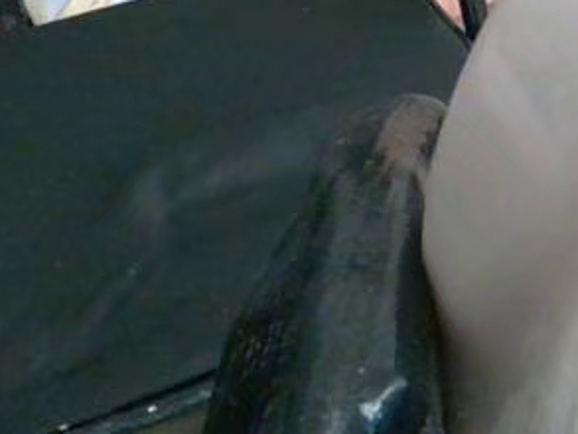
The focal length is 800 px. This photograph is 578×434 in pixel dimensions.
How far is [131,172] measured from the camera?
1.644ft

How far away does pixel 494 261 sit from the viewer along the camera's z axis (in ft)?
0.193

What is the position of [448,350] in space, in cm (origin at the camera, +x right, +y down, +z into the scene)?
(1.3, 1.1, 6.5)

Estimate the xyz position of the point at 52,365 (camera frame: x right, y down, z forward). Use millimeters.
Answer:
(-116, 73, 429)

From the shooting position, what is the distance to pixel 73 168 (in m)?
0.508

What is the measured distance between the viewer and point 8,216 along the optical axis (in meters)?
0.491

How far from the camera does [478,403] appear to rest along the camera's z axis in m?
0.067

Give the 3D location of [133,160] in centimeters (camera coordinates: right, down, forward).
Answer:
(-9.4, -3.6, 50.8)

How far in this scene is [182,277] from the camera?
452 mm

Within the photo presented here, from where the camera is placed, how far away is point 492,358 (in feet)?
0.206

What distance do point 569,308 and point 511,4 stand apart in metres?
0.023

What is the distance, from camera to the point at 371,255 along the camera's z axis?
2.39 inches

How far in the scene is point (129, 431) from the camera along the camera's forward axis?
1.363ft
